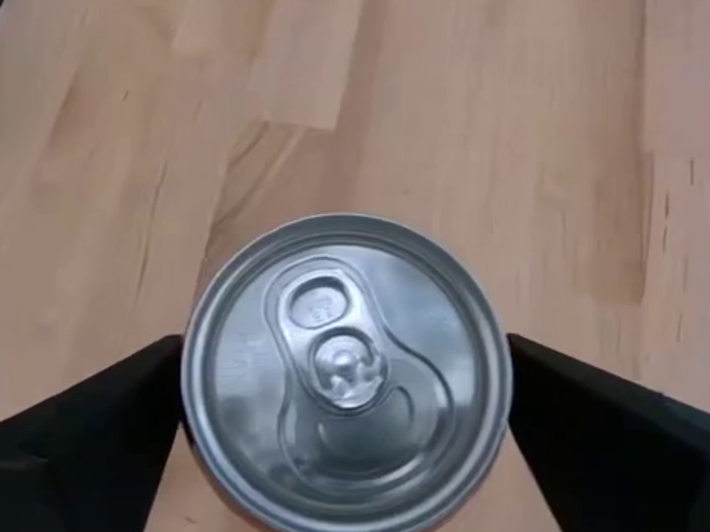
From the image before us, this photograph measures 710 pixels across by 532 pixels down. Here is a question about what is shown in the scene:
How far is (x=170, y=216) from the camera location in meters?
0.21

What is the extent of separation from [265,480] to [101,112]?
21.7 centimetres

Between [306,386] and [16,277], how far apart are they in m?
0.19

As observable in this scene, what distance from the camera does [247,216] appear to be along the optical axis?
218 millimetres

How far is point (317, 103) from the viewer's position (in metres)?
0.24

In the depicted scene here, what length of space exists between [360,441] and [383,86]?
0.652ft

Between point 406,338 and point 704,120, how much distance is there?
0.765 ft

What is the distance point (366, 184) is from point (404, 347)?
0.15m

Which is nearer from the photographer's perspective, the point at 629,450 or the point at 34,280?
the point at 629,450

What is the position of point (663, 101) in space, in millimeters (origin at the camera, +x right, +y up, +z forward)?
(142, 77, 247)

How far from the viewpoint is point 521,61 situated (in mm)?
250

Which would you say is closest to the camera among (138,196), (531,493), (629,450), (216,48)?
(629,450)

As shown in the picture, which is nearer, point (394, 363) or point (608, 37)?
point (394, 363)

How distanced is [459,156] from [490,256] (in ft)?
0.16

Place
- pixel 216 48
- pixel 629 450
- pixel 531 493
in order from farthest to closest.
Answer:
1. pixel 216 48
2. pixel 531 493
3. pixel 629 450

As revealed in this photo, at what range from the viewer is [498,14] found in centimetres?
25.8

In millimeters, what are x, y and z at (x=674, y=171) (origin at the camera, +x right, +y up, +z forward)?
(140, 42, 236)

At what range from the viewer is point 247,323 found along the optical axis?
0.08m

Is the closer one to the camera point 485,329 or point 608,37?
point 485,329

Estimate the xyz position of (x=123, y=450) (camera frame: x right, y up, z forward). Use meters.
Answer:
(-0.036, -0.029, 0.074)

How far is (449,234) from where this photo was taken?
221mm

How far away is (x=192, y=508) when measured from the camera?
18.1cm

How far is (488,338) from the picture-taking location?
86 mm
